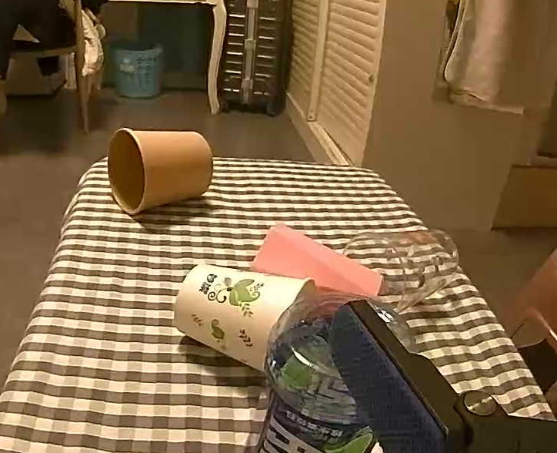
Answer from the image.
Operator: What is the direct line distance between the brown paper cup located at (159, 170) and the spot at pixel (48, 112)?
Robot: 200.8 centimetres.
Operator: what is distance of the spot at pixel (201, 78) to the camera
Robot: 263.9 centimetres.
Operator: Where in the image can you see the checked table?
Robot: (123, 450)
Operator: What's the 3D distance the white floral paper cup located at (242, 313) to the spot at pixel (295, 128)?
Robot: 215.6 centimetres.
